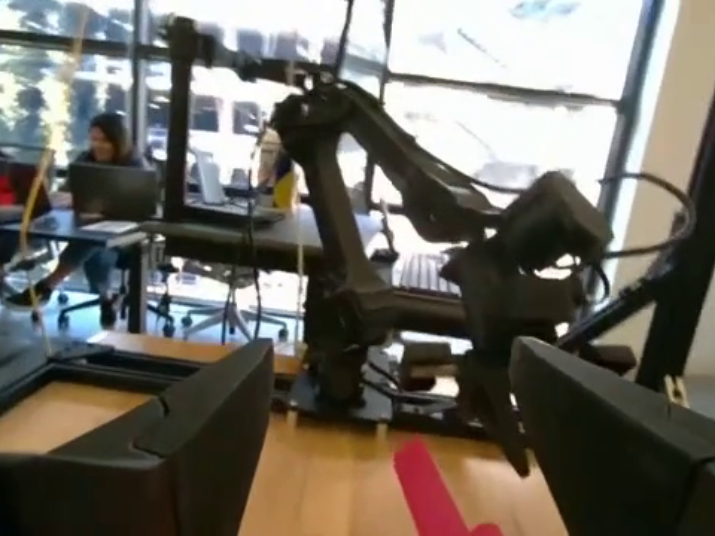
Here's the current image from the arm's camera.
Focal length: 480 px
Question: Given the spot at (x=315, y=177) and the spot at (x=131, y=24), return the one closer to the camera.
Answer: The spot at (x=315, y=177) is the nearer one.

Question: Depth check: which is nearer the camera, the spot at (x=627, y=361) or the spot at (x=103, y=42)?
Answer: Going with the spot at (x=627, y=361).

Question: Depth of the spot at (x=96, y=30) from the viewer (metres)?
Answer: It's 2.92 meters away.

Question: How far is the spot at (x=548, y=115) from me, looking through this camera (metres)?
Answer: 3.17 meters from the camera.

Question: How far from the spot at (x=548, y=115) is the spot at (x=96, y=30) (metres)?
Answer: About 2.91 meters.

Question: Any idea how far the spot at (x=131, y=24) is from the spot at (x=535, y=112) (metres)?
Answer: 2.60 meters

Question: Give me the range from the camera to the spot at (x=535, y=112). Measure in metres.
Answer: About 3.17 meters from the camera.

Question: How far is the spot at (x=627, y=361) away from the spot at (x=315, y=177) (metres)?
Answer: Around 0.38 meters, point to point.

